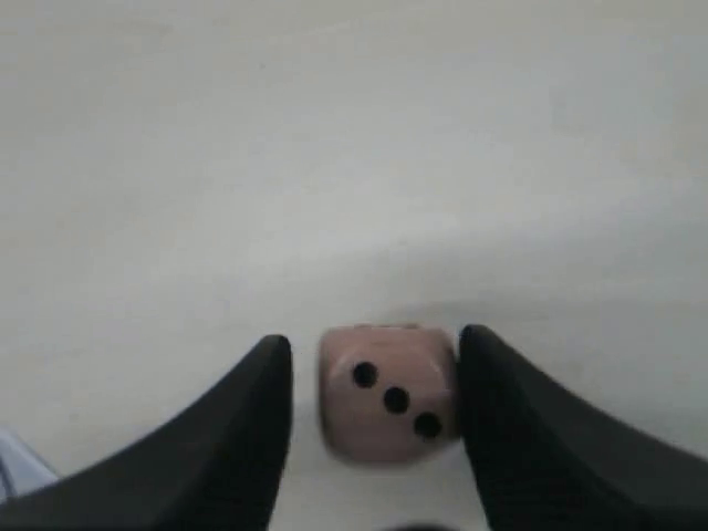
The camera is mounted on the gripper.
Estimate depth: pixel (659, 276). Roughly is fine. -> 7 inches
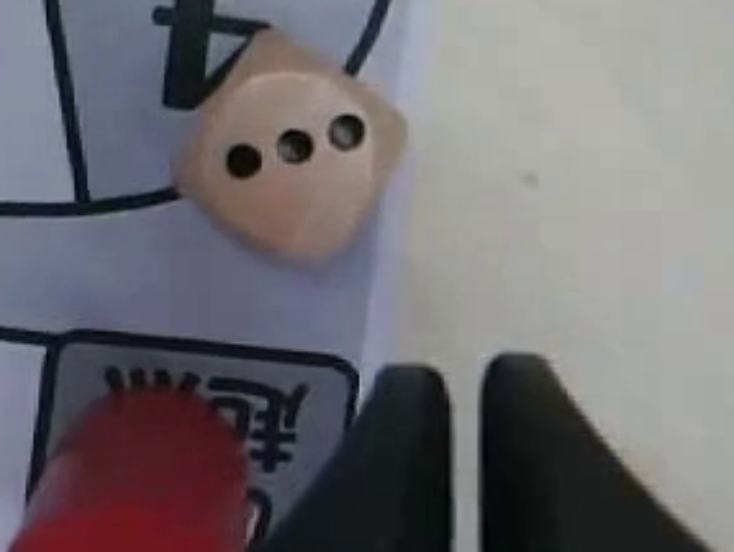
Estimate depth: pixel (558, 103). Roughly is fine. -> 9 inches
